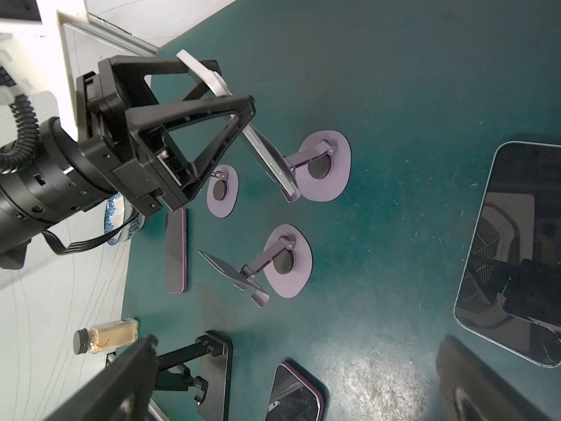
The hand-frame displacement from the fingertips to the phone @ (267, 155) is 2.3 cm left, 0.2 cm up and 17.7 cm forward.
